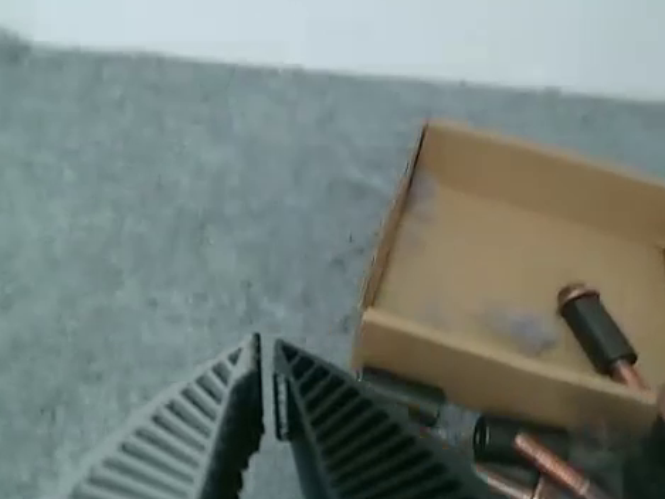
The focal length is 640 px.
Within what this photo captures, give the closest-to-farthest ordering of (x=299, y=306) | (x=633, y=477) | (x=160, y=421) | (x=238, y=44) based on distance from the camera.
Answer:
(x=160, y=421), (x=633, y=477), (x=299, y=306), (x=238, y=44)

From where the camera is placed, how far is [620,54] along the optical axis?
522mm

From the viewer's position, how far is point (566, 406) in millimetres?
255

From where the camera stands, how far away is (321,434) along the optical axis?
0.10 m

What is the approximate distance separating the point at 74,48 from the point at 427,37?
27.1 cm

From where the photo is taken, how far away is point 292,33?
50.0 centimetres

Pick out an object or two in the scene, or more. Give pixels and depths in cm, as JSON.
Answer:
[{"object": "box", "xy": [470, 367], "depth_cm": 25.0}]

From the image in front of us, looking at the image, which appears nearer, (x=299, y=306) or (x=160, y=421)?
(x=160, y=421)

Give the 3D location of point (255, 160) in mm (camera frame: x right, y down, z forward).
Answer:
(-48, -55, 399)

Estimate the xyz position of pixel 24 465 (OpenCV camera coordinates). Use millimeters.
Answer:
(-117, 82, 242)

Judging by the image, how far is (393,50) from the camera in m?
0.51

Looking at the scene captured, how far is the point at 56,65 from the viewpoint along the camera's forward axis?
18.21 inches

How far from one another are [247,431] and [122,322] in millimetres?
198

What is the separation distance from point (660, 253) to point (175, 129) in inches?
12.10

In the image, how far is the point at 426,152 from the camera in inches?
15.19

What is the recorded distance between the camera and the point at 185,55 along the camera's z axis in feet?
1.64

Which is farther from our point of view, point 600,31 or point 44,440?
point 600,31

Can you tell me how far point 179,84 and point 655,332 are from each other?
344mm
